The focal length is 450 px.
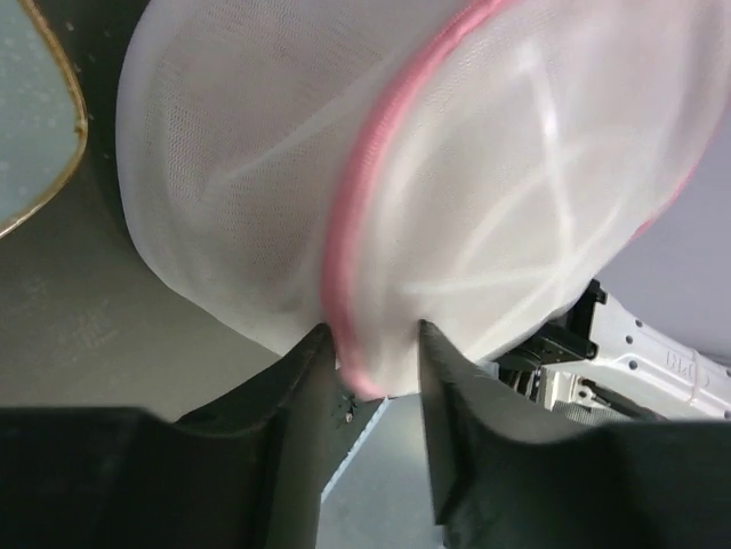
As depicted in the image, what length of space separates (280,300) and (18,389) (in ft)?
0.327

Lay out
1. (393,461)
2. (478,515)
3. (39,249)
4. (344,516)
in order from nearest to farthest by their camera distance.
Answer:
(478,515) → (39,249) → (344,516) → (393,461)

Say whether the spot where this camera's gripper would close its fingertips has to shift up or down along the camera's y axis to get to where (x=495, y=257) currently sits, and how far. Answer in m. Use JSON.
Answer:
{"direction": "up", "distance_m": 0.025}

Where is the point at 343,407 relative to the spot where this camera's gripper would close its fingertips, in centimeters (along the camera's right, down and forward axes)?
(-2.3, 8.3, 19.6)

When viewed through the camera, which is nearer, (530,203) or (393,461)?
(530,203)

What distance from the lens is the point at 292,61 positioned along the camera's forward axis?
0.124 m

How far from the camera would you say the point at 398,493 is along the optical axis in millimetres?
493

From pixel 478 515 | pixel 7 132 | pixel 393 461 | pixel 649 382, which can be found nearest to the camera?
pixel 478 515

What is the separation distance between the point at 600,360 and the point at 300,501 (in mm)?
296

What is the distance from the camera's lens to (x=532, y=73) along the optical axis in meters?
0.115

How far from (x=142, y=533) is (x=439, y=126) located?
101 mm

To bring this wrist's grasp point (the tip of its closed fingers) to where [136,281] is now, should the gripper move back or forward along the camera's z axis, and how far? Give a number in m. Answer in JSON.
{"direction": "forward", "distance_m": 0.036}

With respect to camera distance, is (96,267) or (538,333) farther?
(538,333)

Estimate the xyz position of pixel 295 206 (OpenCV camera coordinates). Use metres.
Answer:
(-0.021, -0.019, 0.126)

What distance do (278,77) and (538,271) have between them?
10.7cm

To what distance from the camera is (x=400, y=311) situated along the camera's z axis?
0.138 m

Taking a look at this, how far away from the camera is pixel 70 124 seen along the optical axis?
13.0 centimetres

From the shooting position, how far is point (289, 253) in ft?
0.433

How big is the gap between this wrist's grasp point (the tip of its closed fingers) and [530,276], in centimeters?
5.9

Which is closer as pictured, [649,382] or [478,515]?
[478,515]

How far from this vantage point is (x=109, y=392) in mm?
183

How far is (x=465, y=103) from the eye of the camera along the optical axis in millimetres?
111

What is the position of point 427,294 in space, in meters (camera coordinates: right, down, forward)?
(0.018, 0.006, 0.139)

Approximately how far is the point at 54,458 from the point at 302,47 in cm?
11.8

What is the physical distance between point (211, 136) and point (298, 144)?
0.030m

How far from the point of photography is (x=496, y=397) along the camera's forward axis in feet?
0.275

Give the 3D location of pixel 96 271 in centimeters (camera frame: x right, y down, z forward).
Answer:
(-10.6, -0.1, 17.0)
